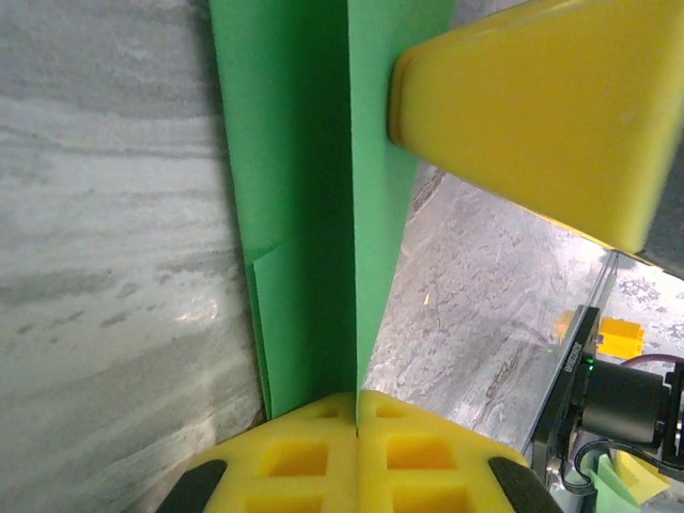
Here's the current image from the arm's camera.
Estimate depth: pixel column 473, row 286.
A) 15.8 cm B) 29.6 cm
A
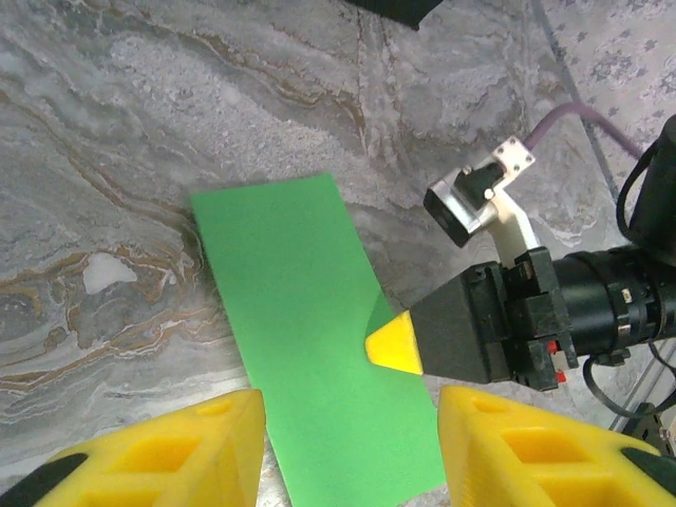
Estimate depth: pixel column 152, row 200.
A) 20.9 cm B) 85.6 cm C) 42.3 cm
A
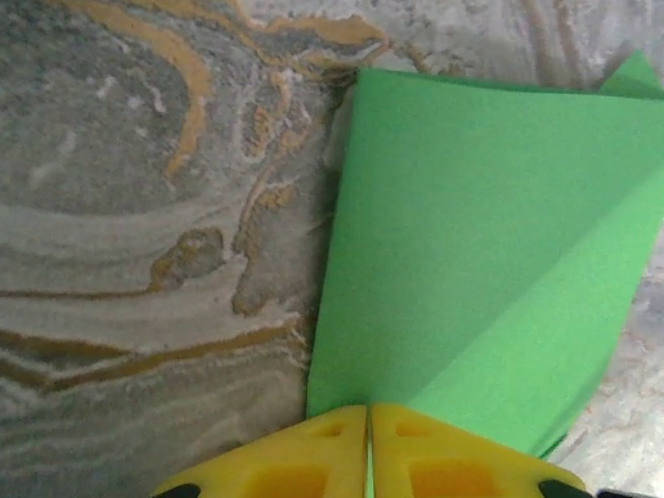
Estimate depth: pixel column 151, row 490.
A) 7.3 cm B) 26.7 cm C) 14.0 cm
A
